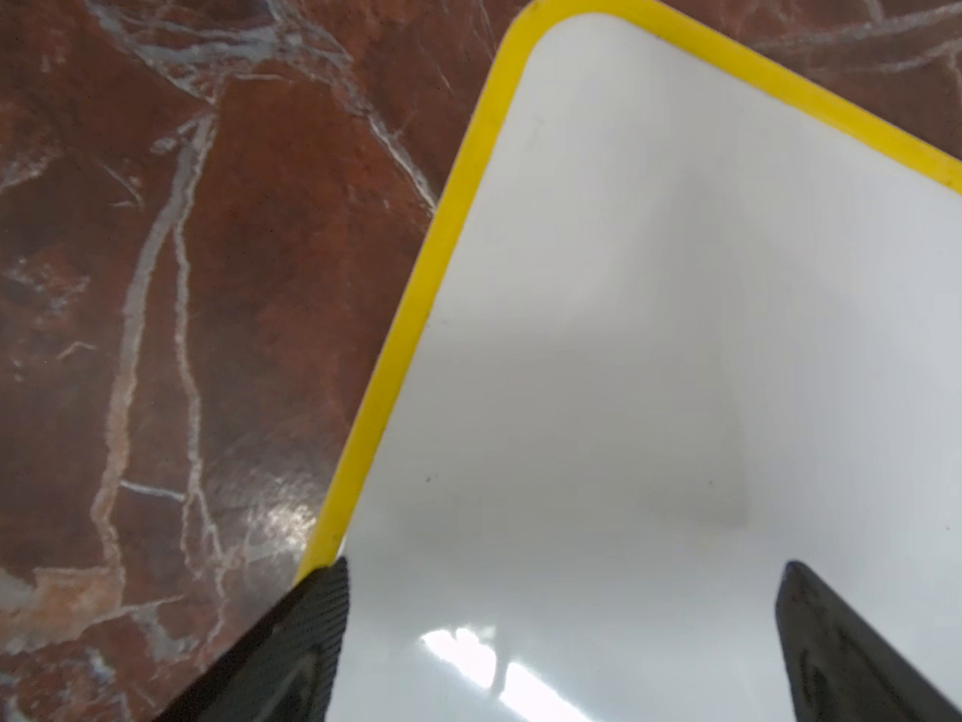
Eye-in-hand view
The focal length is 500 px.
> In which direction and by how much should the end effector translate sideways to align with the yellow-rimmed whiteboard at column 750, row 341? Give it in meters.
Right 0.043 m.
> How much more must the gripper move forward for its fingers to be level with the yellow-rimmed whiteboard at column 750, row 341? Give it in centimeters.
3.2 cm.
